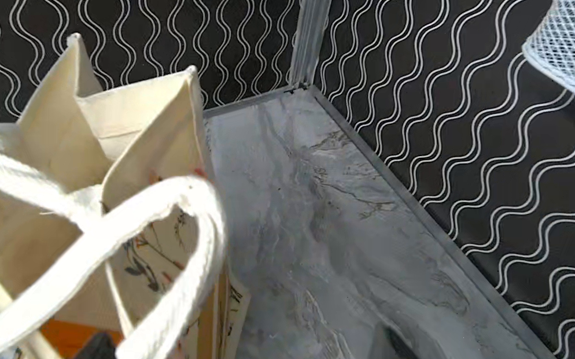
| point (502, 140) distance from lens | 19.8 in |
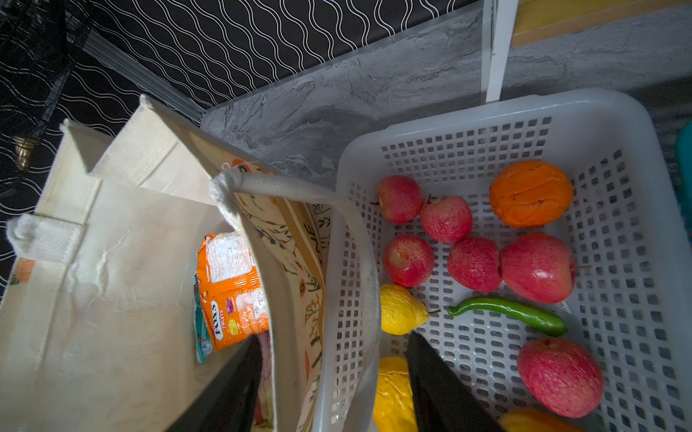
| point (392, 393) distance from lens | 9.5 in |
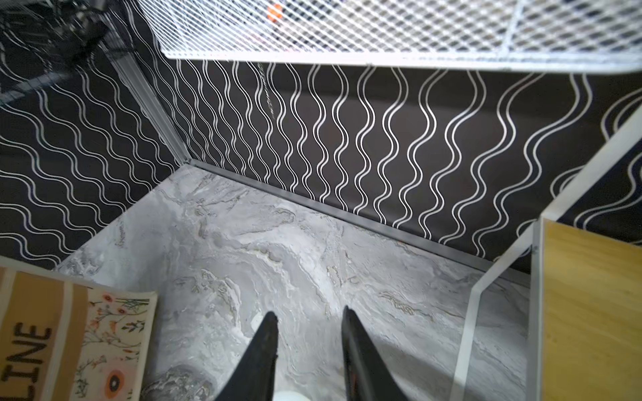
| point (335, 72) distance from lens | 12.7 in |
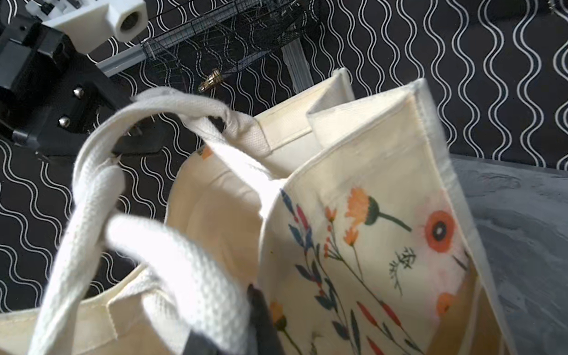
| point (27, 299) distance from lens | 21.2 in |
